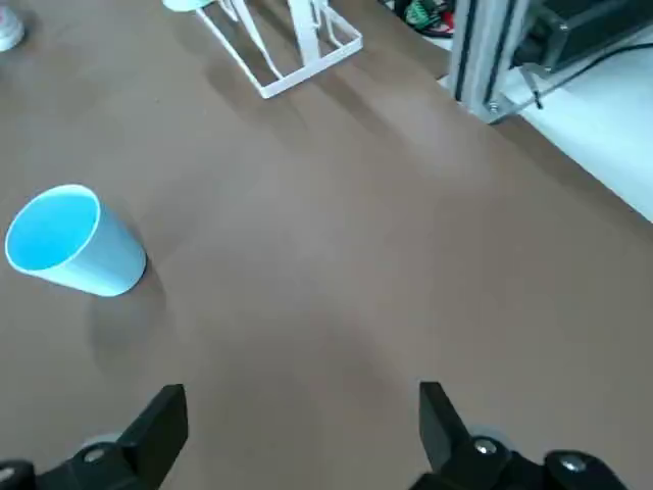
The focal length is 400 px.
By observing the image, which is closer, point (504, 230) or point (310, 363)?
point (310, 363)

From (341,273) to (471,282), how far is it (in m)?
0.105

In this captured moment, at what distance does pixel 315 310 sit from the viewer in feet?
1.058

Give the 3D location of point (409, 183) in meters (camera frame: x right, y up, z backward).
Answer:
(0.075, 0.058, -0.363)

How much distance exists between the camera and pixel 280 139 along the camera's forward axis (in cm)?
41.1

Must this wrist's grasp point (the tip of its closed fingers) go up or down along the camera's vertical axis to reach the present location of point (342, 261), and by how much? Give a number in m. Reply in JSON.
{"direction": "up", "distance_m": 0.042}

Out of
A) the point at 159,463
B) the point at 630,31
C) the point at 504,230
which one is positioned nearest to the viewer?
the point at 159,463

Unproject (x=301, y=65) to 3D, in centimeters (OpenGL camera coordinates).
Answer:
(-3.0, 20.9, -45.5)

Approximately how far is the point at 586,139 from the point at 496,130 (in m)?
0.078

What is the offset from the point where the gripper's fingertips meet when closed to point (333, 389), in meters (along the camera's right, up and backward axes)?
(0.012, -0.052, -0.138)

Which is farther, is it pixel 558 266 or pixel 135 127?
pixel 135 127

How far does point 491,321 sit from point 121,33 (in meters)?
0.591

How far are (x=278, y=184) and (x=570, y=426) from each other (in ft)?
0.995

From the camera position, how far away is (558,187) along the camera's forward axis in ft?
1.114

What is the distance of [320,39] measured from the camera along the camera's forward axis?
471 millimetres

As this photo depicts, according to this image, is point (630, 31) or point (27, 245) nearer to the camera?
point (27, 245)

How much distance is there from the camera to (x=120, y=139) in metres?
0.447

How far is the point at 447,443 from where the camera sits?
4.13 inches

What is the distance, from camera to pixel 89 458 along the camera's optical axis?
94 millimetres

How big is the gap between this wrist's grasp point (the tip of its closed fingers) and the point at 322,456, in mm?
151

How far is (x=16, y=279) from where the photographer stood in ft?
1.253

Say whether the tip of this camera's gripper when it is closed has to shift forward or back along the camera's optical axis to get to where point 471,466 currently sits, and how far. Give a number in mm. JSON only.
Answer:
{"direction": "back", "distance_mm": 67}

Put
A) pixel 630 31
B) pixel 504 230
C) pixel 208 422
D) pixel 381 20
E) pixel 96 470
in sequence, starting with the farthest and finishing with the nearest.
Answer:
1. pixel 381 20
2. pixel 630 31
3. pixel 504 230
4. pixel 208 422
5. pixel 96 470

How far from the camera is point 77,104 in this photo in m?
0.487

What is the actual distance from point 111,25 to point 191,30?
0.131 meters

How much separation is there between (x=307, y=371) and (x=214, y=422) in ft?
0.259

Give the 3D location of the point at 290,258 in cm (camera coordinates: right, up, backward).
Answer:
(-3.3, -1.1, -34.6)
